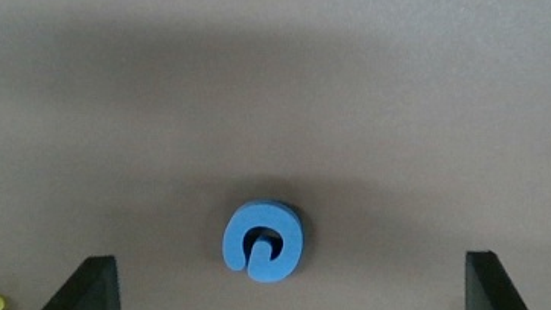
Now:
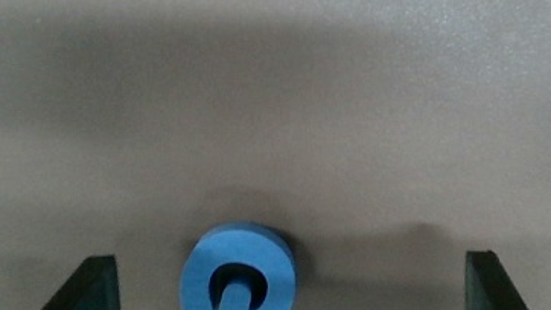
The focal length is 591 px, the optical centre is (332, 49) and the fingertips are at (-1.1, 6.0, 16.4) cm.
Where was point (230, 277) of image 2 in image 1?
[258, 236]
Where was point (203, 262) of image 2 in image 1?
[238, 225]
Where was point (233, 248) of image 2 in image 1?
[259, 215]
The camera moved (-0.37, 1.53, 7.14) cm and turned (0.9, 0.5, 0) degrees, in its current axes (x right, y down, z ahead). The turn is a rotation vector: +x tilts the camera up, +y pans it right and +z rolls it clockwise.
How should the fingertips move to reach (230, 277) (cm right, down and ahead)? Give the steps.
Match in image 1: (258, 236)
Lens distortion: small
Corrected for the turn = (258, 236) rotated by (-0.9, -0.5, 0) degrees = (252, 246)
Shift in y = 246 - 277 = -31 px
Pixels from centre = 246 - 49 = 197 px
Depth = (focal length * move down - pixels from centre * move ahead) / shift = (591 * 1.53 - 197 * 7.14) / (-31) = (904.23 - 1406.58) / (-31) = -502.35 / (-31) = 16.2 cm
Right of the camera = (x - centre x) * depth / focal length = (230 - 332) * 16.2 / 591 = -2.8 cm
Down from the camera = (y - centre y) * depth / focal length = (277 - 49) * 16.2 / 591 = 6.2 cm
From the fingertips = (right, down, depth) - fingertips = (-2.8, 6.2, 16.2) - (-1.1, 6.0, 16.4) = (-1.7, 0.2, -0.2) cm
If I closed now, would that point be between the fingertips? yes
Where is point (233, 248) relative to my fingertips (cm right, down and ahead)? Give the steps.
Match in image 1: (259, 215)
Lens distortion: small
Corrected for the turn = (259, 215) rotated by (-0.9, -0.5, 0) degrees = (253, 225)
Shift in y = 225 - 248 = -23 px
Pixels from centre = 225 - 49 = 176 px
Depth = (focal length * move down - pixels from centre * move ahead) / shift = (591 * 1.53 - 176 * 7.14) / (-23) = (904.23 - 1256.64) / (-23) = -352.41 / (-23) = 15.3 cm
Right of the camera = (x - centre x) * depth / focal length = (233 - 332) * 15.3 / 591 = -2.6 cm
Down from the camera = (y - centre y) * depth / focal length = (248 - 49) * 15.3 / 591 = 5.2 cm
From the fingertips = (right, down, depth) - fingertips = (-2.6, 5.2, 15.3) - (-1.1, 6.0, 16.4) = (-1.5, -0.8, -1.1) cm
If I closed now, would that point be between the fingertips? yes
